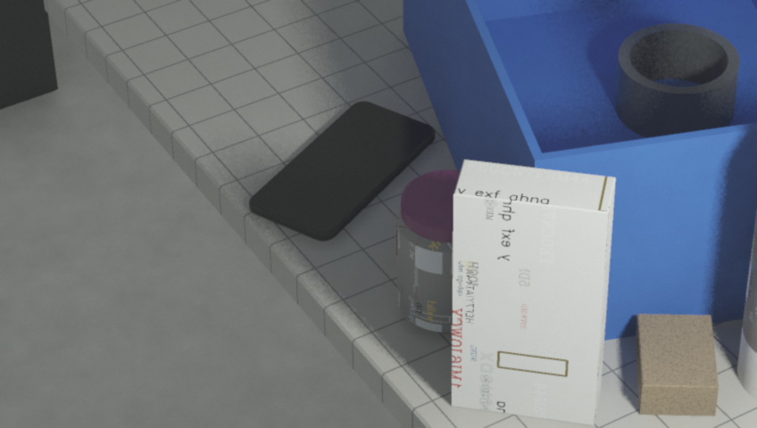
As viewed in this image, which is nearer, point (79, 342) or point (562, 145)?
point (562, 145)

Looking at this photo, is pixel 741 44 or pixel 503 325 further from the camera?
pixel 741 44

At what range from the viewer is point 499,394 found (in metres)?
1.47

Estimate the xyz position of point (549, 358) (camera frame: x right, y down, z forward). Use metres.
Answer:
(0.112, 0.095, 1.443)

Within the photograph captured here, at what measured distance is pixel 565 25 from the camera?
182.8 cm

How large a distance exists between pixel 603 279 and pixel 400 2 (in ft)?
1.76

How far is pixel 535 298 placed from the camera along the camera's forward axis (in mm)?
1412

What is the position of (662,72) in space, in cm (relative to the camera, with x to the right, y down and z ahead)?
(22.8, -11.3, 176.4)

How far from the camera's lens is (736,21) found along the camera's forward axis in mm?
1829

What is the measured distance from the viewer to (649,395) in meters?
1.47

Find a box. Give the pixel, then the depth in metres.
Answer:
(530, 290), 1.408 metres

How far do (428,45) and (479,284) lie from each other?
0.36m

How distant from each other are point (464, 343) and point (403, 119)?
319 millimetres

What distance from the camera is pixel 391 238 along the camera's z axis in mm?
1626

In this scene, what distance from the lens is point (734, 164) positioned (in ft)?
4.79

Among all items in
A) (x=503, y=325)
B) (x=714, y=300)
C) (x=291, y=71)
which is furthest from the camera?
(x=291, y=71)

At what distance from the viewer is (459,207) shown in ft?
4.52

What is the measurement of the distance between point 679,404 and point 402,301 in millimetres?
210
